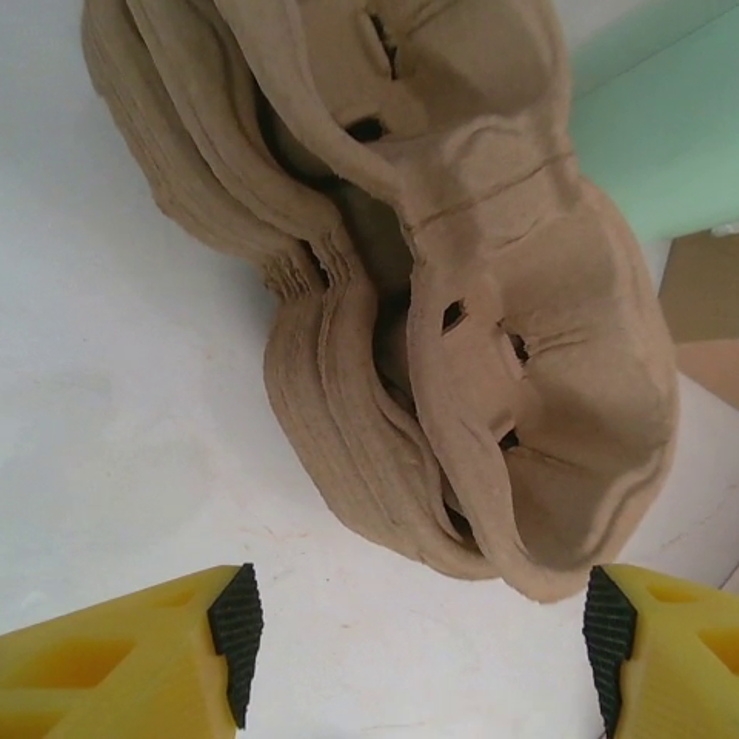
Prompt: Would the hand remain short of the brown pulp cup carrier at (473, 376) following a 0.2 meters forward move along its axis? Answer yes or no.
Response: no

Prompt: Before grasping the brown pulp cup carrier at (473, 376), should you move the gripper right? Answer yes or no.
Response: yes

